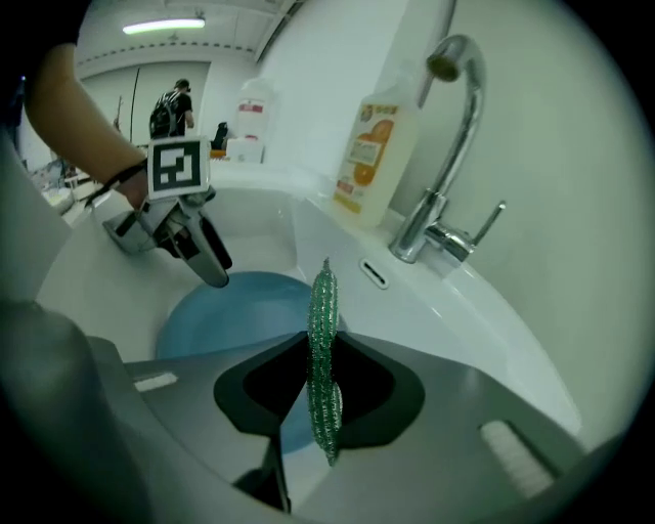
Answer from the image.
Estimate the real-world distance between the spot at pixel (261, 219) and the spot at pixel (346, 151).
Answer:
9.4 in
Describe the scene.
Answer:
A gripper holds a green, sparkly, elongated item over a white sink with a round blue item in it. A second hand-held gripper with a black-and-white square marker reaches in from the left, and a tap and a bottle stand at the back. Someone with a backpack is in the room beyond.
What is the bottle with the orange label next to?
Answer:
It is next to the tap, on the edge of the sink.
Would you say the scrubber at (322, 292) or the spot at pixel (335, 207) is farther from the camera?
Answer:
the spot at pixel (335, 207)
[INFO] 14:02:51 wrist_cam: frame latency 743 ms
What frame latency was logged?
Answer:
The logged frame latency was 743 ms.
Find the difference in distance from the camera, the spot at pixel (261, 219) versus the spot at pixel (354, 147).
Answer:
5.2 in
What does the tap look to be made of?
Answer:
Shiny, chrome-like metal.
